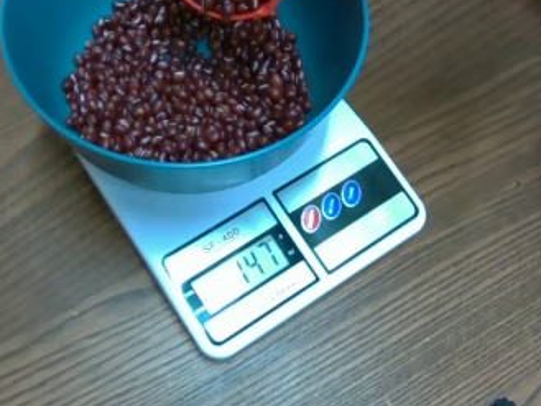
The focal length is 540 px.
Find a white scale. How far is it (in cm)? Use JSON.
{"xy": [250, 247], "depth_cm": 29.1}
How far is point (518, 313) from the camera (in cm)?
30.3
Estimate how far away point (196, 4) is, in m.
0.26
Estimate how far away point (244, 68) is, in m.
0.29
